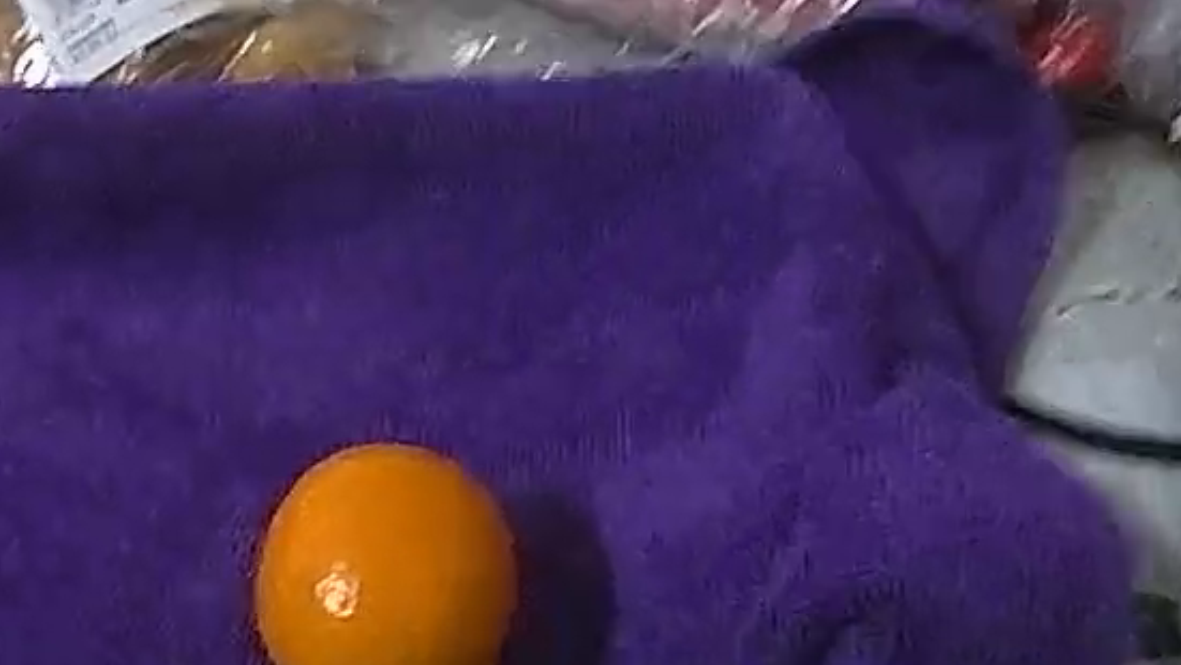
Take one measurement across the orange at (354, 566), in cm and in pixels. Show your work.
True size ≈ 3.1 cm
Opposite edges: (264, 532), (512, 626)
Size in pixels = √((512 − 264)² + (626 − 532)²) = 265 px
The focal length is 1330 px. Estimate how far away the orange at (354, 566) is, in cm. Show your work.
Distance = focal length × true size / size in pixels = 1330 × 3.1 / 265 = 15.6 cm
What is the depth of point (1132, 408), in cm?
19.2
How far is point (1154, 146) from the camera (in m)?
0.244
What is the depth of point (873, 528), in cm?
12.7
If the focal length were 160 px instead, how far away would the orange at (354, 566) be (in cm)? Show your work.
Distance = focal length × true size / size in pixels = 160 × 3.1 / 265 = 1.9 cm
